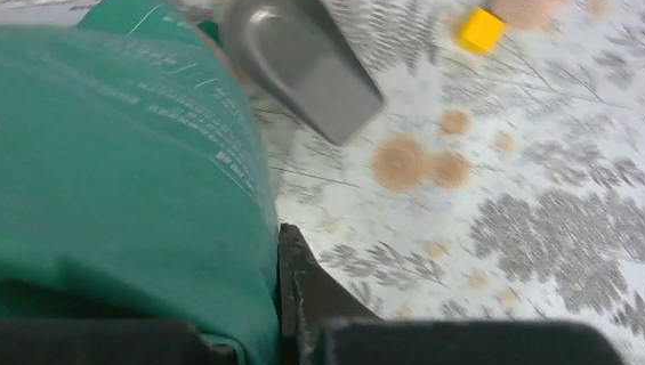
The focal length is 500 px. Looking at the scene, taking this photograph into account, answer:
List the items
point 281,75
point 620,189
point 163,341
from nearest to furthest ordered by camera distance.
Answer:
point 163,341 < point 281,75 < point 620,189

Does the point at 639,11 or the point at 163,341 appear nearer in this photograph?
the point at 163,341

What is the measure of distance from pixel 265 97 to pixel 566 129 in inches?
9.82

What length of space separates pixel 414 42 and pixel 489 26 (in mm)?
57

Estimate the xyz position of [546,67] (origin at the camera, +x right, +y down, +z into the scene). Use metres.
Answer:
(0.181, -0.094, 0.415)

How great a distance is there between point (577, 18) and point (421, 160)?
16.8 cm

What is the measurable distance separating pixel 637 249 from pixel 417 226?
0.19 metres

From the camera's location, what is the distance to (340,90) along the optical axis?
40.5 cm

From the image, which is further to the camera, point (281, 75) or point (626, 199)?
point (626, 199)

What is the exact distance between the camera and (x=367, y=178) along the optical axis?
0.42 meters

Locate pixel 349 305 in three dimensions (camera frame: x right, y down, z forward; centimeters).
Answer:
(0.5, 2.1, 8.7)

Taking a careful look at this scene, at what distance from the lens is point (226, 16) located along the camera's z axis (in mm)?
388

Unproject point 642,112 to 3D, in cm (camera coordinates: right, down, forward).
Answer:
(26.1, -5.8, 42.3)

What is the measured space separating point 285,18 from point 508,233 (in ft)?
0.84

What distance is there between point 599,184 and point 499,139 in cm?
9.3

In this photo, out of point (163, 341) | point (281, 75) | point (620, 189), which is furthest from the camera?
point (620, 189)

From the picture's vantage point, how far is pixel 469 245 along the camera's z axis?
1.403ft

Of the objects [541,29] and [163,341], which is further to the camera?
[541,29]

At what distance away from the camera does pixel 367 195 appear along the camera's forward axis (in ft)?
1.37

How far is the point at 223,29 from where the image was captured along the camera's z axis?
15.41 inches

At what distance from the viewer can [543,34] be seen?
1.350 feet

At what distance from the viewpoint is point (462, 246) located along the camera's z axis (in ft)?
1.40

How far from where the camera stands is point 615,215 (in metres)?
0.43
